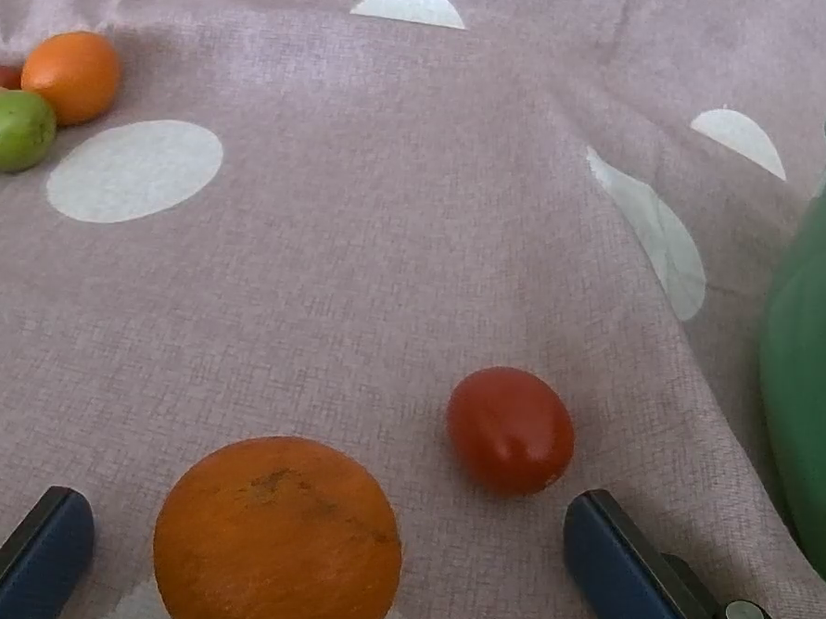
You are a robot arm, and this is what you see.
Q1. If a pointer moved straight across the picture from left to right, would it pass the red tomato at <509, 424> before the orange at <277, 554>?
A1. No.

Q2. With only the camera's flash as light, would the red tomato at <509, 424> receive less flash light than the orange at <277, 554>?
A2. Yes.

Q3. If a scanner bar swept this photo starting at its right side, which would it pass over sooner, the red tomato at <509, 424> or the orange at <277, 554>?
A3. The red tomato.

